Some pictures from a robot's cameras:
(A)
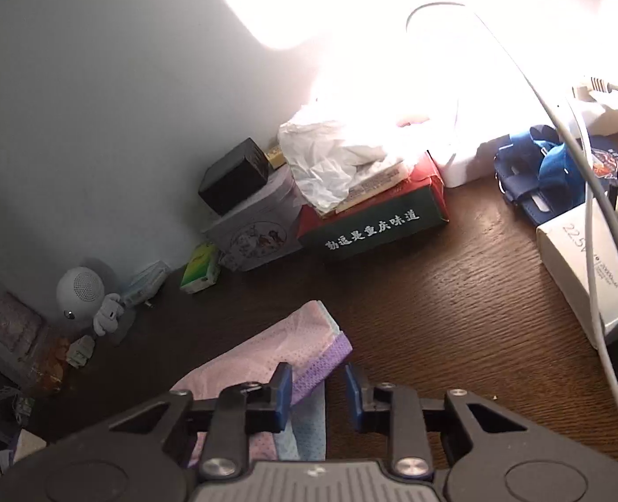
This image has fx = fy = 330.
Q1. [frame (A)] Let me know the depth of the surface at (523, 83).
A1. About 8.6 in

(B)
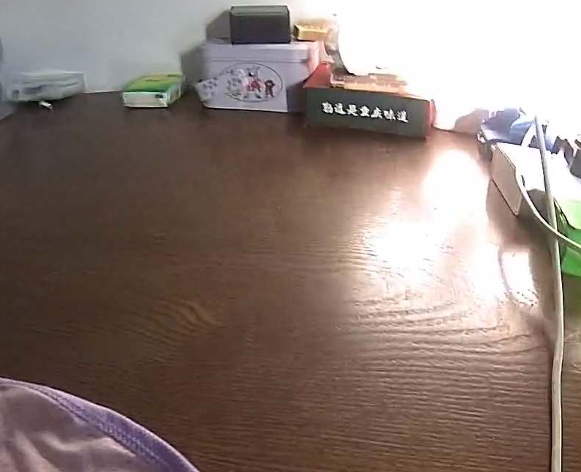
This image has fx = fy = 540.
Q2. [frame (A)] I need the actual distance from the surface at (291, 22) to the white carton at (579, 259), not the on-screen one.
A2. About 10.2 in

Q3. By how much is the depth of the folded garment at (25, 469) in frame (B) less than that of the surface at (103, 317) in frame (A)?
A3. 10.6 in

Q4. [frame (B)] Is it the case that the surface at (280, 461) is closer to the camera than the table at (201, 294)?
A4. Yes

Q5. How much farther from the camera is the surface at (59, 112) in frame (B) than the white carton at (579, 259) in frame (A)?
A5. 17.0 in

